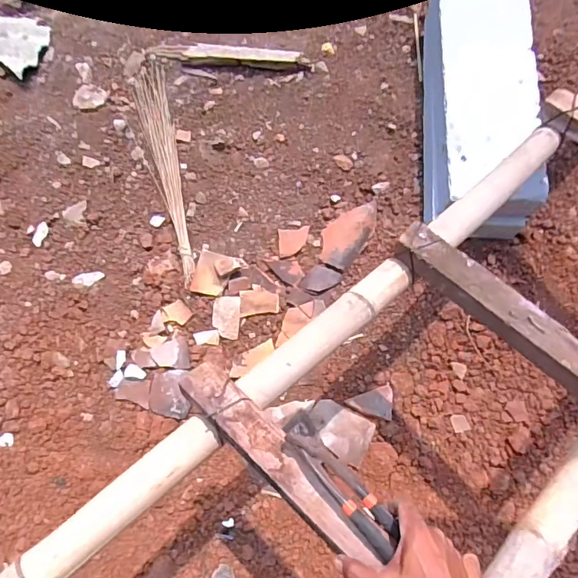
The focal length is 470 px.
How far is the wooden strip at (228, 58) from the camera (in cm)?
117.1
